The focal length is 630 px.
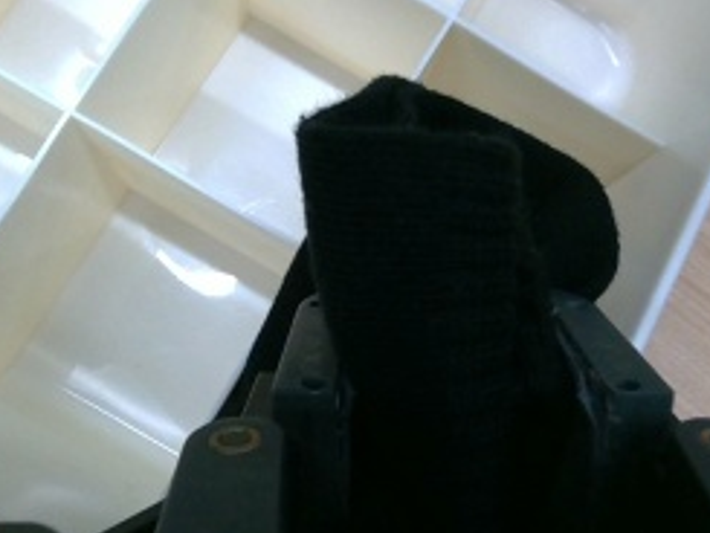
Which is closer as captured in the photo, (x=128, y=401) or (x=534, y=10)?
(x=128, y=401)

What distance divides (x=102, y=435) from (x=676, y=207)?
5.80 inches

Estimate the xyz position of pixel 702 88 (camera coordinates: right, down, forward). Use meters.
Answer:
(0.081, -0.041, 0.144)

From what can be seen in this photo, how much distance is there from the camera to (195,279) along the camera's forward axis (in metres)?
0.176

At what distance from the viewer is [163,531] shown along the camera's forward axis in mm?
56

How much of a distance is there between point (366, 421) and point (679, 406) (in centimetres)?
14.2

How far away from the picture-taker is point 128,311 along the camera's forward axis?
17.3 centimetres

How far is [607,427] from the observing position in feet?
0.230

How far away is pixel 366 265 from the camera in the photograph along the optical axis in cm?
7.3

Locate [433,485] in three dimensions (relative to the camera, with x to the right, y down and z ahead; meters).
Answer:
(0.010, 0.027, 0.077)

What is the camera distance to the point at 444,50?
15.1 centimetres

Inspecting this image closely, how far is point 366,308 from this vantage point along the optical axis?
0.074 m

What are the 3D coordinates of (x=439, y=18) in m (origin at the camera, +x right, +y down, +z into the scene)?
(0.019, -0.056, 0.145)

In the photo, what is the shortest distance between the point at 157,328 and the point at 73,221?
35mm

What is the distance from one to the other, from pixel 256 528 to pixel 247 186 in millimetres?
135

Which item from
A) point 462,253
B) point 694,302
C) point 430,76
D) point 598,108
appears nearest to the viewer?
point 462,253

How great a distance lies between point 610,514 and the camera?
0.072 meters

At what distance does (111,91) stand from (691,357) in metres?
0.173

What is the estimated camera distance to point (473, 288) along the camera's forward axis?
0.072 meters

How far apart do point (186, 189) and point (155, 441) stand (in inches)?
2.78

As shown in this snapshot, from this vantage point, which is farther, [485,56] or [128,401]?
[128,401]

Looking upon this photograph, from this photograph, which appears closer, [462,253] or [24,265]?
[462,253]

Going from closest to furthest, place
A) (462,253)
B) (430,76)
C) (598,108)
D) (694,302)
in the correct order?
(462,253)
(598,108)
(430,76)
(694,302)
